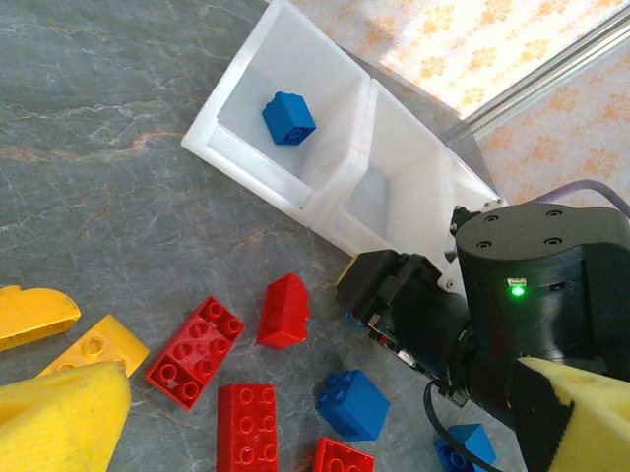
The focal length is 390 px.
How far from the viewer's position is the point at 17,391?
0.253 feet

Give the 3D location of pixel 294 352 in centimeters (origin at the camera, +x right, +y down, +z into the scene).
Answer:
(-1.2, 8.9, 29.7)

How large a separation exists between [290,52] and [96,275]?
281 millimetres

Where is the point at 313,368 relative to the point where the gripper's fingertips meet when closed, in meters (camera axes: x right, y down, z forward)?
(0.001, 0.068, 0.208)

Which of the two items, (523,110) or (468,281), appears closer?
(468,281)

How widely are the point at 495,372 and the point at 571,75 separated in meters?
0.731

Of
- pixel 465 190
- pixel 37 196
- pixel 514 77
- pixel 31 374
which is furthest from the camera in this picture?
pixel 514 77

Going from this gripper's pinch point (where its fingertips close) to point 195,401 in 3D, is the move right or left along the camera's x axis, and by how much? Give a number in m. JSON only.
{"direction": "left", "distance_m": 0.066}

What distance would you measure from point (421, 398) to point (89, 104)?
37.3cm

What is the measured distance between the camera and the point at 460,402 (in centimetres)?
24.7

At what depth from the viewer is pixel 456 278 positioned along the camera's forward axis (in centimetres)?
27.2

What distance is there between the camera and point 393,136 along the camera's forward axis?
44.1 cm

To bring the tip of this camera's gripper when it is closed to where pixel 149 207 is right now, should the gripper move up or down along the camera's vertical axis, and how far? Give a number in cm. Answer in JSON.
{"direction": "up", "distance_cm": 5.5}

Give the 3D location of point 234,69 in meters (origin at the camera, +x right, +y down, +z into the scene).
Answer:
(-0.054, -0.119, 0.274)

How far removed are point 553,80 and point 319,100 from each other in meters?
0.554

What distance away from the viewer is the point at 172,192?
288mm

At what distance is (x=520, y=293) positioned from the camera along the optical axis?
16.4 centimetres

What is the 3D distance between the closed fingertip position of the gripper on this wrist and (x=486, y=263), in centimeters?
10.9

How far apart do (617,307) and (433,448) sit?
0.252 metres

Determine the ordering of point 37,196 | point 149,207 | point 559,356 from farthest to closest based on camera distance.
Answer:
point 149,207, point 37,196, point 559,356

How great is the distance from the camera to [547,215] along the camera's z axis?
183mm

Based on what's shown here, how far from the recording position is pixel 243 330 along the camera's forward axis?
27.8 centimetres

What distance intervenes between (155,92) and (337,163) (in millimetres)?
161

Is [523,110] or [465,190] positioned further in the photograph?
[523,110]

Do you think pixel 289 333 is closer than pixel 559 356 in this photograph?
No

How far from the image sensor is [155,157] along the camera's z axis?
291mm

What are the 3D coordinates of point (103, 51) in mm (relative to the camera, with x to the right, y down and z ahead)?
(-162, -146, 302)
